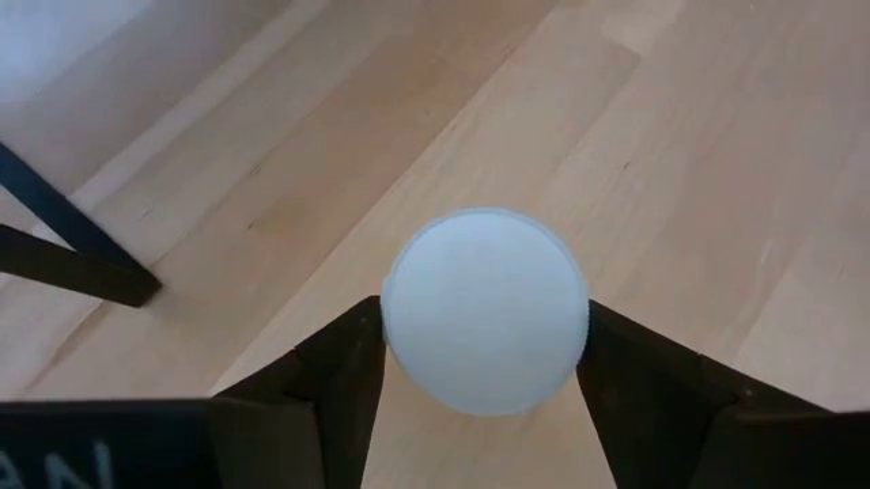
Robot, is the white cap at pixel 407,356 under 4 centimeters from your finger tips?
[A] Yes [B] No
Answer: [A]
